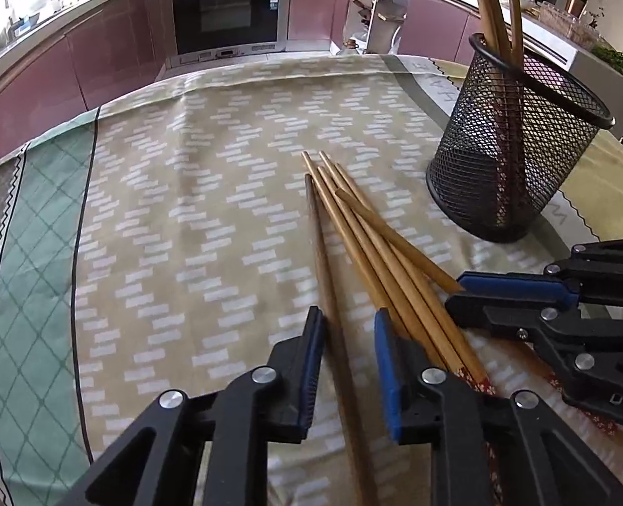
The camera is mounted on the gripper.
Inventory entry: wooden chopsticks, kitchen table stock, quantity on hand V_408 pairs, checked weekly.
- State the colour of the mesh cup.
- The mesh cup is black.
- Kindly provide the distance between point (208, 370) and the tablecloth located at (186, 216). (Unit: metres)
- approximately 0.083 m
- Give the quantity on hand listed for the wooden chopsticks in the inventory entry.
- V_408 pairs
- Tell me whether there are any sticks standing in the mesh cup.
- Yes, there are sticks standing in the mesh cup.
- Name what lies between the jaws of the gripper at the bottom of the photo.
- A dark brown chopstick
